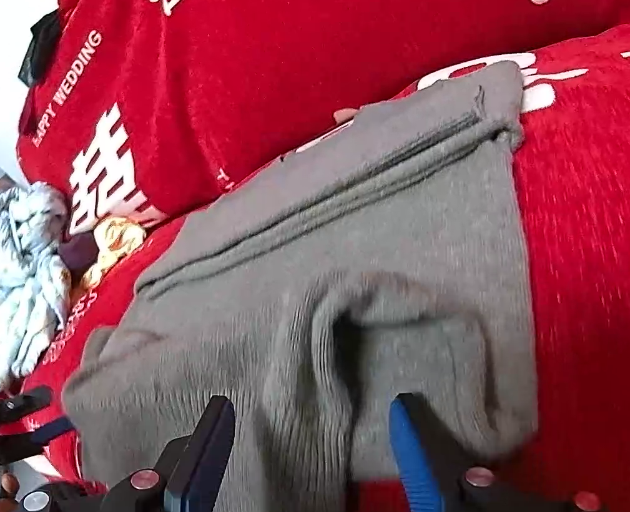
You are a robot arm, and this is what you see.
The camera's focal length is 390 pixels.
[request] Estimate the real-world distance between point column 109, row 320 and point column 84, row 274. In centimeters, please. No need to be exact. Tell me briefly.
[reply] My estimate is 38 centimeters.
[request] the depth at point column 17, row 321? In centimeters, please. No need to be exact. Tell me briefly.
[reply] 74 centimeters.
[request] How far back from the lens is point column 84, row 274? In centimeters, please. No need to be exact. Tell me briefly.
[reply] It's roughly 82 centimeters from the lens.
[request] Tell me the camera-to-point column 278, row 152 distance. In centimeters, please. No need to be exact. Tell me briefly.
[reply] Depth: 57 centimeters.
